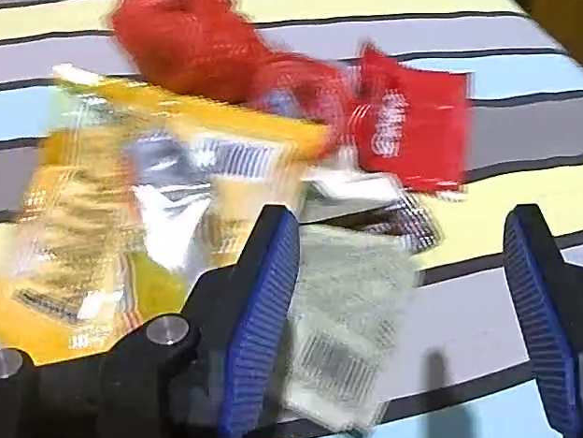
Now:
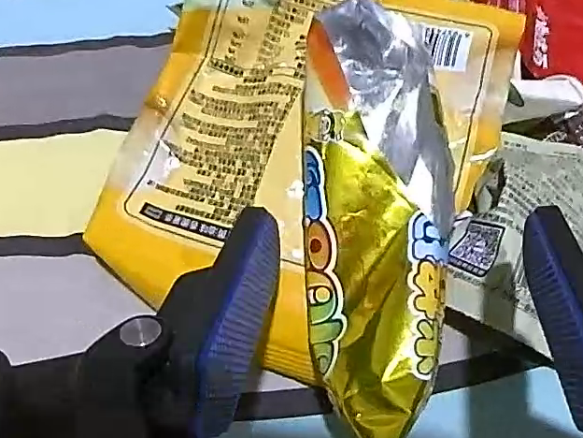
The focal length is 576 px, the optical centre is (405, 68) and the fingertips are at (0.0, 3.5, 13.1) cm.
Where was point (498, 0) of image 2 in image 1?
[316, 110]
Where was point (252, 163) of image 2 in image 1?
[102, 258]
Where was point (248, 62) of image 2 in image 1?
[102, 172]
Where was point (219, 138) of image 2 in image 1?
[78, 237]
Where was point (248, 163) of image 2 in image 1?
[99, 258]
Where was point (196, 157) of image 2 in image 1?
[60, 252]
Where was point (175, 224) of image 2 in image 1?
[42, 306]
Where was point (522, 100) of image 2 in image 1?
[333, 200]
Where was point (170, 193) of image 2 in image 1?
[40, 281]
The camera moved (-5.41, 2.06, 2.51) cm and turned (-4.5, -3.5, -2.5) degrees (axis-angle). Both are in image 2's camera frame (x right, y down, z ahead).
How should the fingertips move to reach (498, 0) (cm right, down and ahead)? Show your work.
Same point in image 1: (316, 110)
Lens distortion: small
Without the rotation = (316, 110) rotated by (4.5, 3.5, 2.5) degrees = (351, 61)
Disparity in x = 351 - 498 = -147 px
Pixels from centre = 351 - 405 = -54 px
Depth = (focal length * move right - pixels from centre * move ahead) / disparity = (576 * (-5.41) - (-54) * 2.51) / (-147) = (-3116.16 - (-135.54)) / (-147) = -2980.62 / (-147) = 20.3 cm
Right of the camera = (x - centre x) * depth / focal length = (498 - 405) * 20.3 / 576 = 3.3 cm
Down from the camera = (y - centre y) * depth / focal length = (0 - 68) * 20.3 / 576 = -2.4 cm
From the fingertips = (right, down, depth) - fingertips = (3.3, -2.4, 20.3) - (0.0, 3.5, 13.1) = (3.3, -5.9, 7.2) cm
Between the fingers? no
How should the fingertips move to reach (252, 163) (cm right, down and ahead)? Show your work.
Same point in image 1: (102, 258)
Lens distortion: too large to triangulate
Estimated depth: about 15.1 cm
Right of the camera: about -4.2 cm
Down from the camera: about 2.6 cm
From the fingertips = (right, down, depth) - fingertips = (-4.2, 2.6, 15.1) - (0.0, 3.5, 13.1) = (-4.2, -0.9, 2.0) cm
Between the fingers? no
